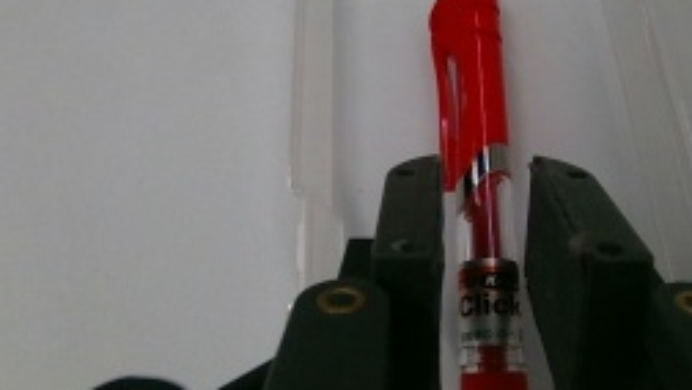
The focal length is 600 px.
the spot at (x=105, y=141) depth (from camera):
157 millimetres
the spot at (x=569, y=380) depth (from camera):
69 millimetres
the spot at (x=481, y=174) depth (from camera):
94 millimetres
the spot at (x=245, y=185) depth (from camera):
141 millimetres
